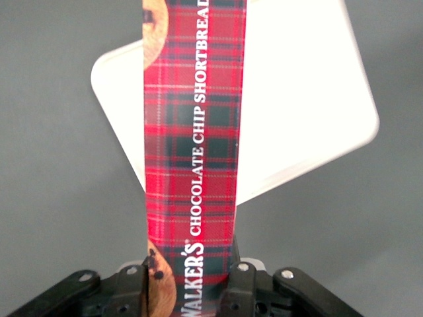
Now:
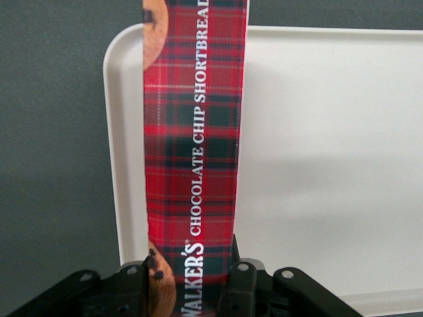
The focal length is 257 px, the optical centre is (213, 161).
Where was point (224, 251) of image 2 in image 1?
moved
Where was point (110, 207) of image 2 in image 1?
[127, 164]
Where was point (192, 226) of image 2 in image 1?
moved
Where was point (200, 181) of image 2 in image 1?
moved
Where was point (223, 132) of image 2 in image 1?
moved
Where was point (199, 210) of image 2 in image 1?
moved
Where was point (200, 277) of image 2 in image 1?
moved
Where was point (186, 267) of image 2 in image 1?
moved
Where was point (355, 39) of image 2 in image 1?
hidden
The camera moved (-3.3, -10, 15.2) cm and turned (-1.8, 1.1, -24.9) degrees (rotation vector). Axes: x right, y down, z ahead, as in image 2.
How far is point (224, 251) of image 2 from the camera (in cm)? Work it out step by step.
Same point in image 1: it moved, so can't triangulate
Estimated depth ≈ 10.7 cm
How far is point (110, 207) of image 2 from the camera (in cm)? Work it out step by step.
Same point in image 1: (127, 164)
Lens distortion: small
Without the rotation = (127, 164) rotated by (1.8, -1.1, 24.9) degrees = (130, 118)
Parallax in y = 118 - 207 = -89 px
Pixels from centre = 118 - 161 = -43 px
Depth = (focal length × move down - pixels from centre × move ahead) / parallax = (257 × (-10) - (-43) × 15.2) / (-89) = (-2570 - (-653.6)) / (-89) = -1916.4 / (-89) = 21.5 cm
